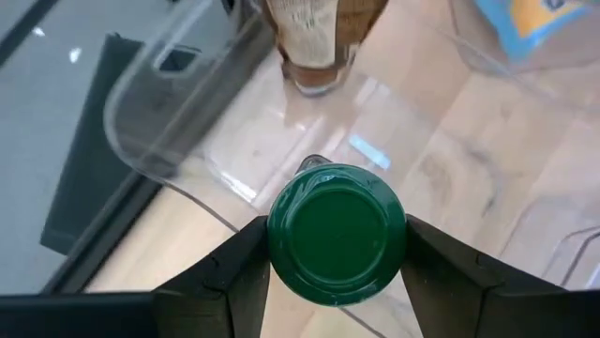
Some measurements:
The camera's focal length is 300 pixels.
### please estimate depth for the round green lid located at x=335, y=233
~85 millimeters

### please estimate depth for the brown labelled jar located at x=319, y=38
~173 millimeters

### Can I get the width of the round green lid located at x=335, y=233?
~41 millimeters

